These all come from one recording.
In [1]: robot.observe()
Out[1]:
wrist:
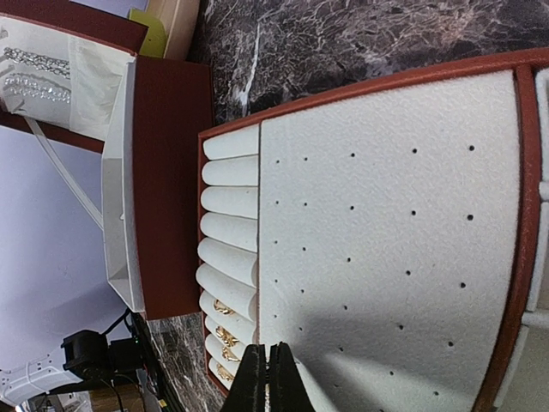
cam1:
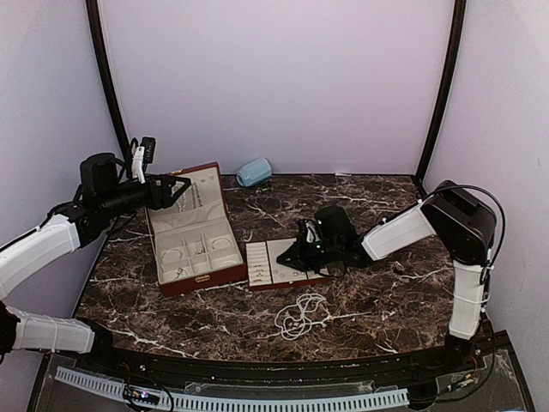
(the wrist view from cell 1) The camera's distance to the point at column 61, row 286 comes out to 55 centimetres.
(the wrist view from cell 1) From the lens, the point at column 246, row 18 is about 16 centimetres away.
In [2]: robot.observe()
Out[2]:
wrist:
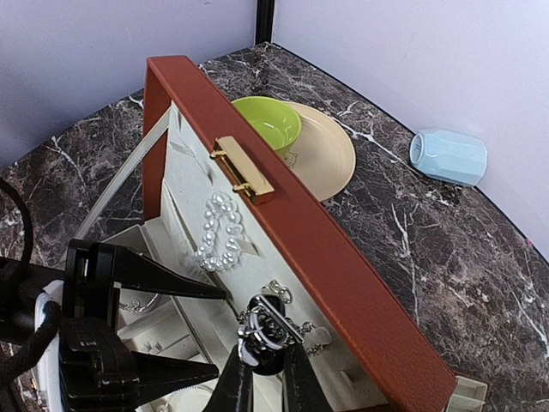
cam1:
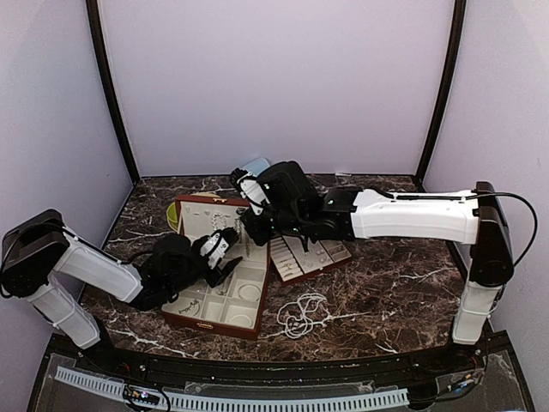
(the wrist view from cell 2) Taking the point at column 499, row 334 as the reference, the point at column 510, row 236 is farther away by 9 centimetres.
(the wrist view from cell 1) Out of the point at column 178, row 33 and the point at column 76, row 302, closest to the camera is the point at column 178, row 33.
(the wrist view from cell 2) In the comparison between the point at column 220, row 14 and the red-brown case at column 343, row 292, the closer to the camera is the red-brown case at column 343, row 292.
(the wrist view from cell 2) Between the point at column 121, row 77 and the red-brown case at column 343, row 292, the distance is 58 centimetres.
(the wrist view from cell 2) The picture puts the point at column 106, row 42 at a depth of 42 centimetres.
